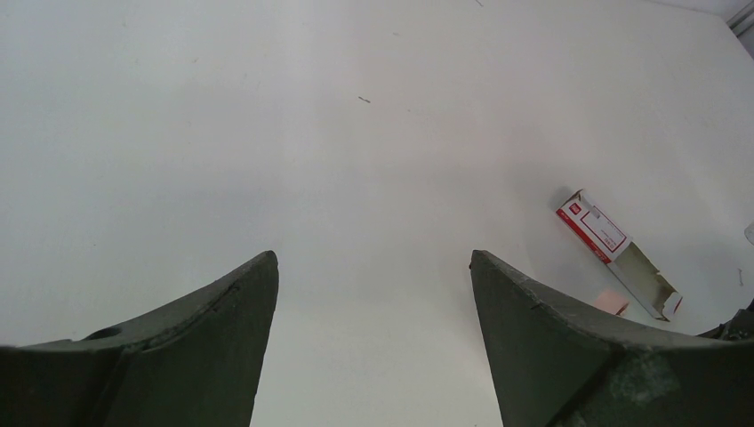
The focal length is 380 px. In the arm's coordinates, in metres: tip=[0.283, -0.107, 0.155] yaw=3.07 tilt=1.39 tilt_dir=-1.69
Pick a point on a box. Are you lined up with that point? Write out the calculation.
Box: at (608, 240)
Going straight down, the gripper lands at: (325, 336)
Offset right in the picture ≈ 0.258 m
Offset up in the picture ≈ 0.095 m
Picture right, in the arm's axes = (cos(yaw), sin(yaw)) = (cos(3.07), sin(3.07)) = (-0.997, 0.072)
Picture up, in the arm's axes = (-sin(yaw), cos(yaw)) = (-0.072, -0.997)
Move = offset right · picture right + offset up · picture up = 0.258 · (-0.997, 0.072) + 0.095 · (-0.072, -0.997) = (-0.264, -0.076) m
Goal = tip + move = (0.283, -0.107) + (-0.264, -0.076) = (0.019, -0.183) m
Length of the move = √((-0.264)² + (-0.076)²) = 0.275 m
Lined up (within 0.02 m)? 0.275 ≥ 0.02, so no
